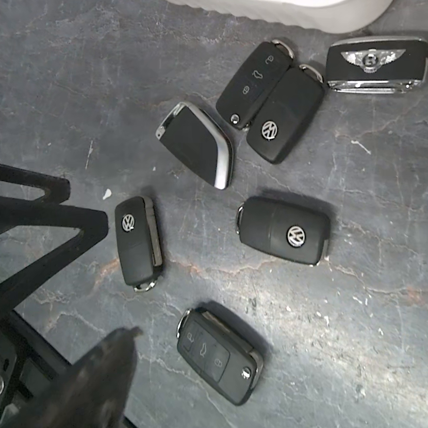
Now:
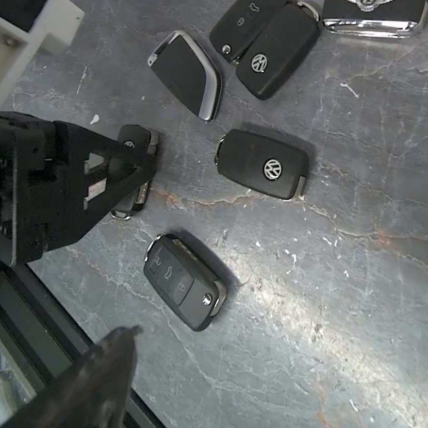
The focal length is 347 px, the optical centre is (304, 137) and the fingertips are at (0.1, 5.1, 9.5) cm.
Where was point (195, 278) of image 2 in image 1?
[231, 351]
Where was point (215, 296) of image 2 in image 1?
[253, 368]
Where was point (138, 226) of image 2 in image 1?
[164, 300]
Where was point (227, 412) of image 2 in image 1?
out of view
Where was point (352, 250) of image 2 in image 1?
[383, 307]
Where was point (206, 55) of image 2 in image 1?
[213, 123]
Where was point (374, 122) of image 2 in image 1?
[389, 177]
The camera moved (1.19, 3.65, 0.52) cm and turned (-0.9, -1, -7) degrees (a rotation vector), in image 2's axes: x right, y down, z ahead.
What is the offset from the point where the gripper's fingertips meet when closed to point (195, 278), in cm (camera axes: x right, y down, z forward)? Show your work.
In image 1: (231, 351)
Lens distortion: small, but non-square pixels can throw off triangulation
Depth by eye ≈ 23.0 cm
Right of the camera ≈ -7.2 cm
Down from the camera ≈ 8.7 cm
From the fingertips = (right, down, depth) - fingertips = (-7.2, 8.7, 23.0) - (0.1, 5.1, 9.5) = (-7.3, 3.6, 13.5) cm
If I closed now, would that point be between the fingertips? no
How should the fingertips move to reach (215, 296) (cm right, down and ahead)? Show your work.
In image 1: (253, 368)
Lens distortion: small, but non-square pixels can throw off triangulation
Depth by eye ≈ 22.4 cm
Right of the camera ≈ -5.8 cm
Down from the camera ≈ 9.6 cm
From the fingertips = (right, down, depth) - fingertips = (-5.8, 9.6, 22.4) - (0.1, 5.1, 9.5) = (-5.9, 4.5, 12.9) cm
If I closed now, would that point be between the fingertips? no
